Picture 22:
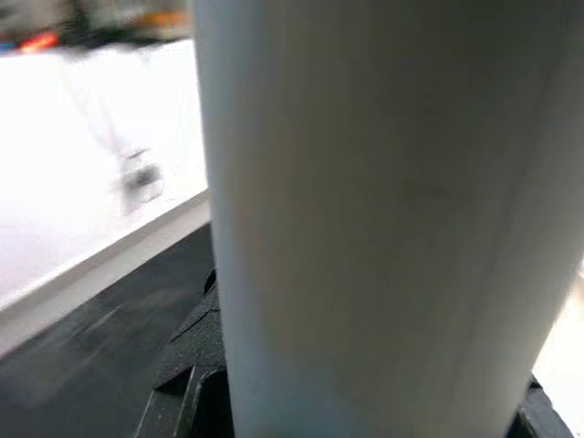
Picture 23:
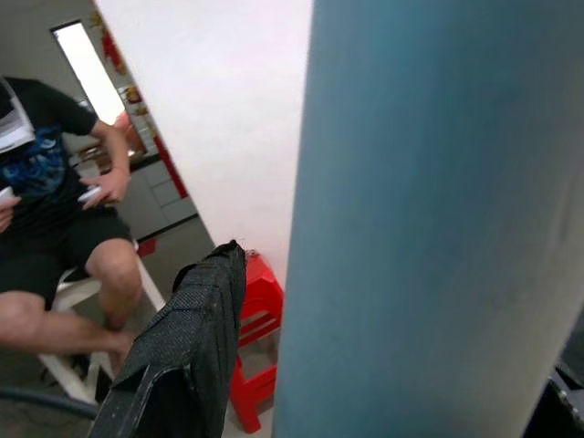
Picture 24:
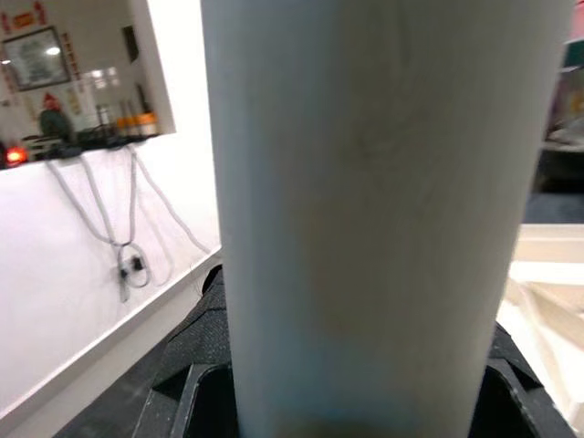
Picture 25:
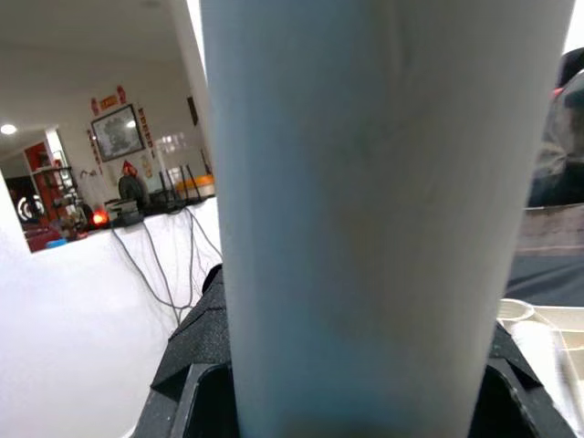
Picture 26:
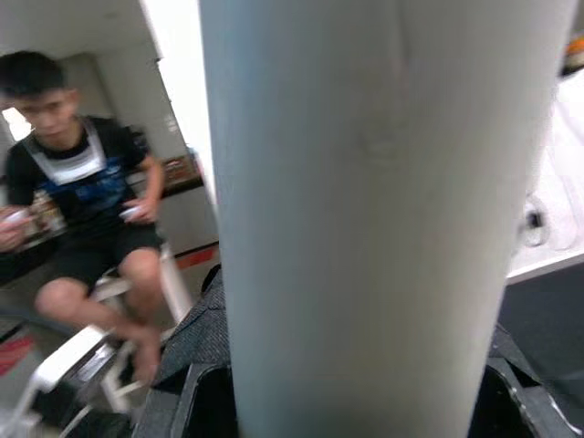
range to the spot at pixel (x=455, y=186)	1.7 inches
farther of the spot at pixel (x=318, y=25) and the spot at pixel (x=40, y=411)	the spot at pixel (x=40, y=411)
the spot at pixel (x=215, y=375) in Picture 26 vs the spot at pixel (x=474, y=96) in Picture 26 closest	the spot at pixel (x=474, y=96) in Picture 26
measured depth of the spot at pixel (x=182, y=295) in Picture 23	3.0 inches
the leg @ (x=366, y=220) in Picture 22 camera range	1.7 inches
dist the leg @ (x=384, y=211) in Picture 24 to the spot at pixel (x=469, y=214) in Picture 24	0.4 inches
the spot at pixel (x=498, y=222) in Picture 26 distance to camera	1.9 inches
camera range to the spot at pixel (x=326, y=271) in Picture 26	1.9 inches
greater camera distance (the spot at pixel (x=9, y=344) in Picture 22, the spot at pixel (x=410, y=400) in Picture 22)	the spot at pixel (x=9, y=344) in Picture 22
